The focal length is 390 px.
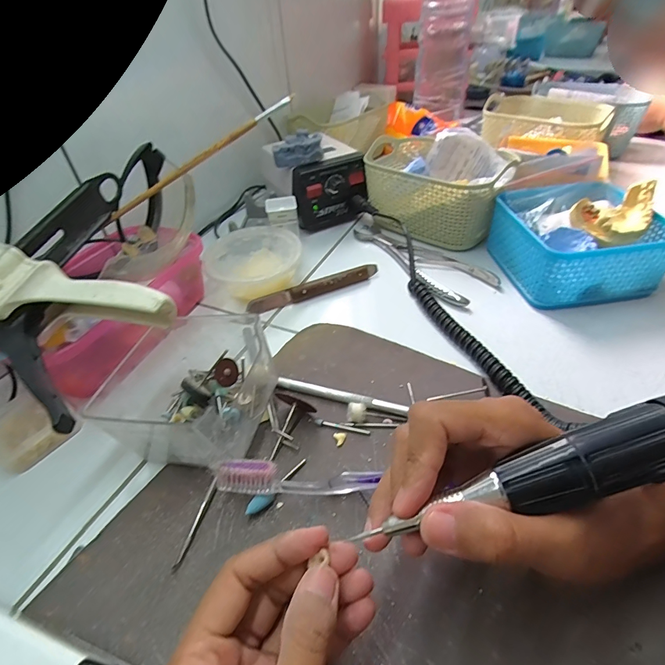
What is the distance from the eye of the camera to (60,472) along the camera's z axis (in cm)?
29.5

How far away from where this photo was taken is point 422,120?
0.67m

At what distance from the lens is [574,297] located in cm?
37.0

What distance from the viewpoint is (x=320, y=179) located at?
47.8 cm

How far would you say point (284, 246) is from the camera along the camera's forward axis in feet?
1.42

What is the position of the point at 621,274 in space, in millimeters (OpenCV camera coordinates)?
(264, -53, 359)

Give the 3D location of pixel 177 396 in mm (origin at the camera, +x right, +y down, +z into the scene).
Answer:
(-125, 52, 318)

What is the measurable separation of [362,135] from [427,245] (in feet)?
0.97

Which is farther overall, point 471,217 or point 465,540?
point 471,217

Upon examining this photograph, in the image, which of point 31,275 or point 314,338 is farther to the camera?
point 314,338

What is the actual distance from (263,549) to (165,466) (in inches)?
5.15

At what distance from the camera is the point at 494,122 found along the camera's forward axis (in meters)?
0.57

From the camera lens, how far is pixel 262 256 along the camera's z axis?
0.43 metres

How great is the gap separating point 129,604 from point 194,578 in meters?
0.04

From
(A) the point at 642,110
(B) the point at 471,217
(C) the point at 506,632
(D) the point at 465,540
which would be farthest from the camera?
(A) the point at 642,110

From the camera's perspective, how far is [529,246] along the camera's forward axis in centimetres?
37.3

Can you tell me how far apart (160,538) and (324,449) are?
11.6 centimetres

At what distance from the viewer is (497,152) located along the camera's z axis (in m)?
0.46

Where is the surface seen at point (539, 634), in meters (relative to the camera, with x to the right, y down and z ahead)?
(0.103, 0.150, 0.195)

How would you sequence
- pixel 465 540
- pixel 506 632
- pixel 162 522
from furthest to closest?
1. pixel 162 522
2. pixel 506 632
3. pixel 465 540

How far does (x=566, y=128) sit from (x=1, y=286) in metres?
0.64

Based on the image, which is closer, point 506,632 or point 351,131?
point 506,632
